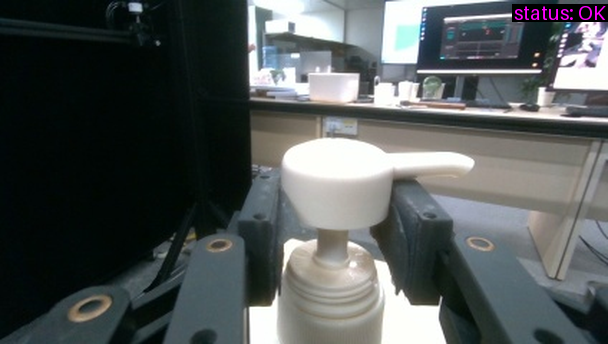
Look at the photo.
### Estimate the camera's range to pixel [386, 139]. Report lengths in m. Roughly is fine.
1.6 m.

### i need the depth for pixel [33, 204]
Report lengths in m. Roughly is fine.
1.0 m.

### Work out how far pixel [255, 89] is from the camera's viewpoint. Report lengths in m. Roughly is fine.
1.9 m.

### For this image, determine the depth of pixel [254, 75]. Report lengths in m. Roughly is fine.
2.0 m.

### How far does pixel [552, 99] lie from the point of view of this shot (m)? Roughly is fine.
1.6 m.

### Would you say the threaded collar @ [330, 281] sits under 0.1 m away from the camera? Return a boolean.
True

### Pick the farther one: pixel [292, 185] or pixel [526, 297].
Pixel [292, 185].

